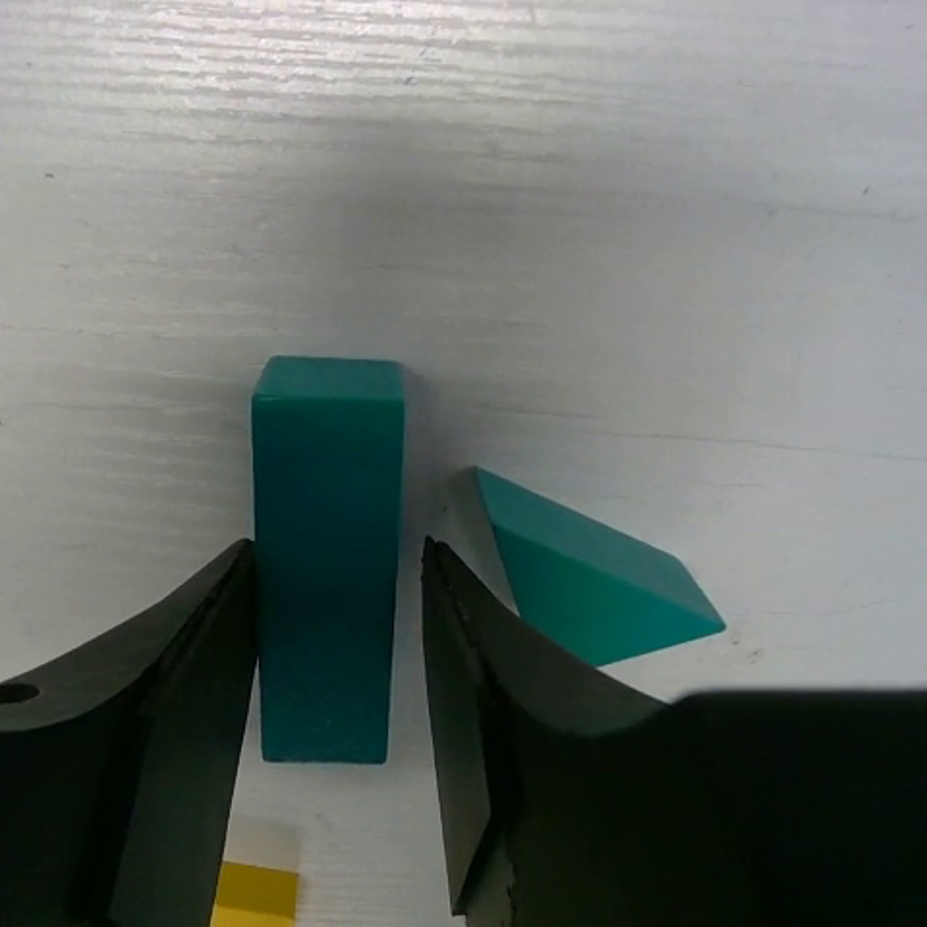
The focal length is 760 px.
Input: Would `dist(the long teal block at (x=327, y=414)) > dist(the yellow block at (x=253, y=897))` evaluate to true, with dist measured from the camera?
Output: no
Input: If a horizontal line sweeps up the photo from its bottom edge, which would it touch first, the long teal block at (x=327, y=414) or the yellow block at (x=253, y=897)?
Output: the yellow block
